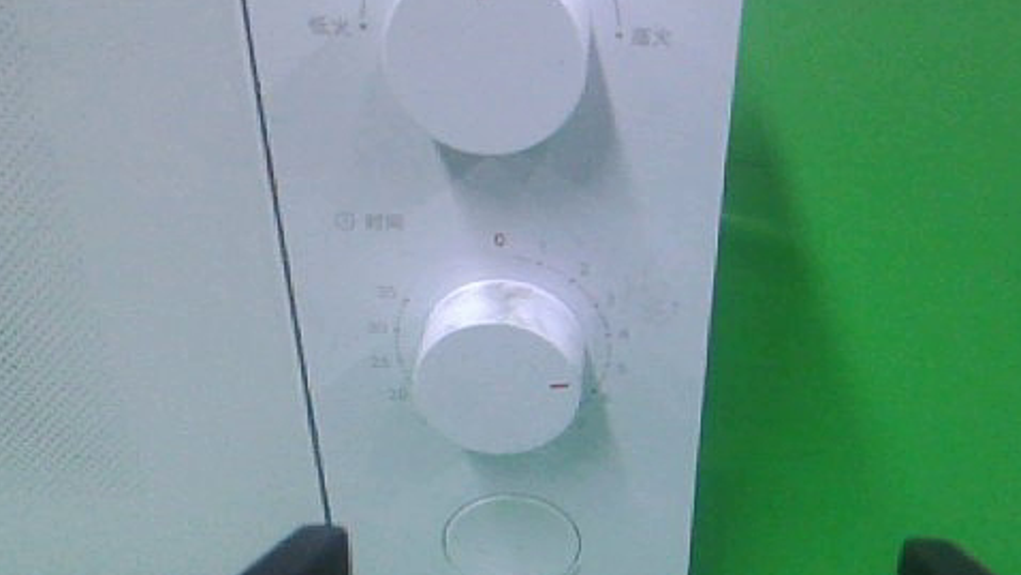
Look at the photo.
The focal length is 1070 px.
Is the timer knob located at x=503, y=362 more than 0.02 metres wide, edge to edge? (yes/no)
yes
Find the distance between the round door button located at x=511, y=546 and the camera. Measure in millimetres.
275 millimetres
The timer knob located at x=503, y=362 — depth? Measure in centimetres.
22.6 centimetres
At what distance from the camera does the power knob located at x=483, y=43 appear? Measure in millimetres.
188 millimetres
